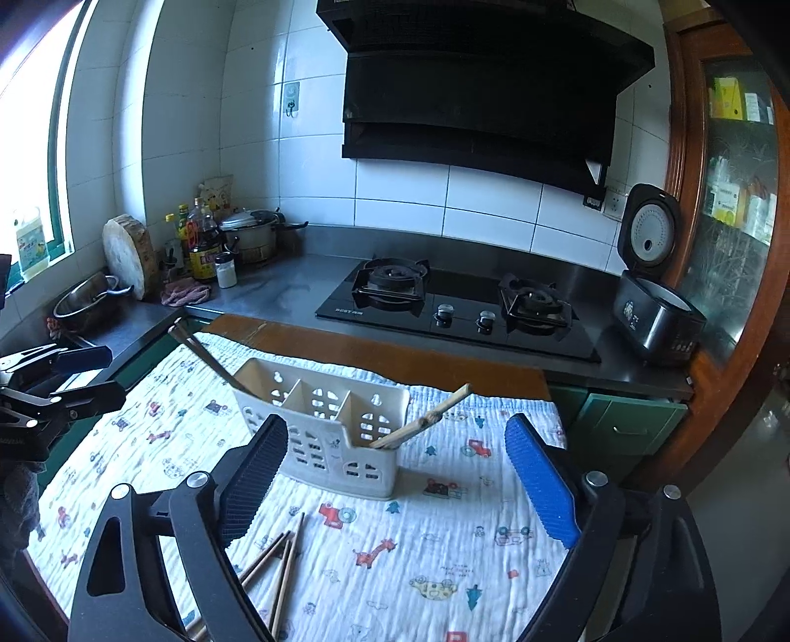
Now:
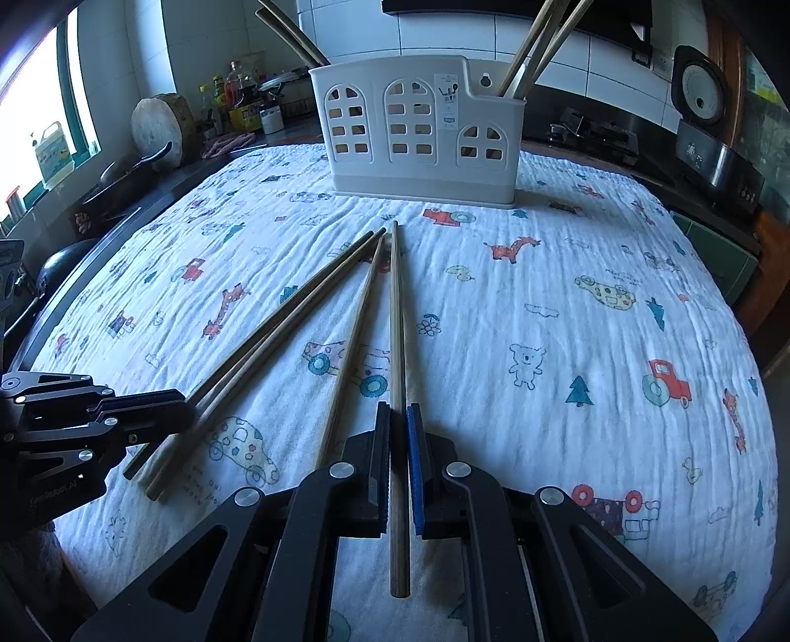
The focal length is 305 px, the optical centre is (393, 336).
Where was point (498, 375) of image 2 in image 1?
[341, 639]
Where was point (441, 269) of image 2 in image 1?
[321, 571]
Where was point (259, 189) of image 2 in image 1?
[203, 421]
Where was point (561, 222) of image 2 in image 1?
[427, 512]
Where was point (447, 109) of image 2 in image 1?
[333, 451]
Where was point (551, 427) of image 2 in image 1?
out of view
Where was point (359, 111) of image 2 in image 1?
hidden
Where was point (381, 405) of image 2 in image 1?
out of view
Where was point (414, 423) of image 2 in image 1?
out of view
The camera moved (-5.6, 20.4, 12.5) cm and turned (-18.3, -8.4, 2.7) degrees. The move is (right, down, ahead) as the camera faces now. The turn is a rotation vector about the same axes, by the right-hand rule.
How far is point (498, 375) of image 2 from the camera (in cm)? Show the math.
Same point in image 1: (341, 639)
Lens distortion: too large to triangulate
Depth by eye ≈ 14.2 cm
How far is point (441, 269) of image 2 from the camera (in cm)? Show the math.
Same point in image 1: (321, 571)
Lens distortion: too large to triangulate
Depth by eye ≈ 19.4 cm
